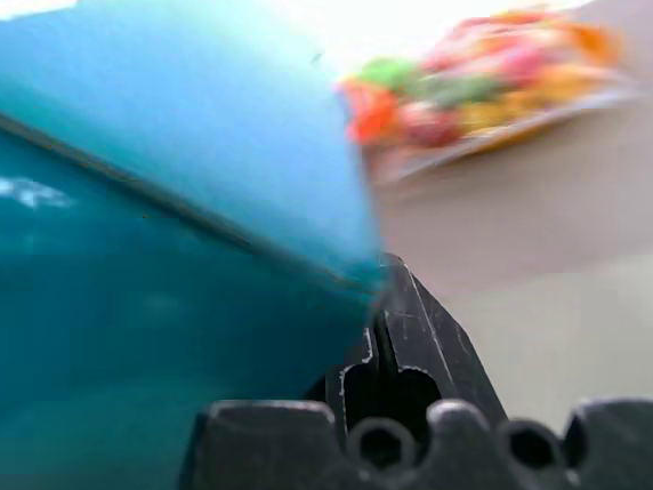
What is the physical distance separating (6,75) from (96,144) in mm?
12

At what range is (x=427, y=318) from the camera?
0.073 m

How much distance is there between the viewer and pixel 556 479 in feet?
0.165

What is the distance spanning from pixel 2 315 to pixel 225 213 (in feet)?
0.103

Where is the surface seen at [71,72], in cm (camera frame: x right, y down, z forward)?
(-3.2, -2.1, 5.4)

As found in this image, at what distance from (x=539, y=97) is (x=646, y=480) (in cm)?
28.9

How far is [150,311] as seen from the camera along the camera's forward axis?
0.205 feet

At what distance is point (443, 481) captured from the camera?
0.051m

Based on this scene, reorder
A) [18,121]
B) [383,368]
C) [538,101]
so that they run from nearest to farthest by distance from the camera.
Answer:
[18,121] < [383,368] < [538,101]

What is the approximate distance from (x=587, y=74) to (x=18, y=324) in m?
0.345

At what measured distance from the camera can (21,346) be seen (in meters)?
0.060

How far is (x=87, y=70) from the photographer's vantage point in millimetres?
56

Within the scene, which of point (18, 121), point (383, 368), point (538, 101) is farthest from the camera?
point (538, 101)

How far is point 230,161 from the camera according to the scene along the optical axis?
2.61 inches

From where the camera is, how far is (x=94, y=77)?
0.056 m

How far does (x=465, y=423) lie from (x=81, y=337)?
5.3 centimetres

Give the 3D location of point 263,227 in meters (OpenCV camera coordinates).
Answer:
(-0.009, -0.003, 0.065)

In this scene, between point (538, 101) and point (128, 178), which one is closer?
point (128, 178)

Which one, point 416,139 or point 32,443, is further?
point 416,139

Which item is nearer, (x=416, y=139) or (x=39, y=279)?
(x=39, y=279)

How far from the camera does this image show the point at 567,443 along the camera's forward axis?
0.186 feet

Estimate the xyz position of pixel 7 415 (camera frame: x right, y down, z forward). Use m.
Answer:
(-0.048, 0.026, 0.067)

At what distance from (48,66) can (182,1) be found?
49mm
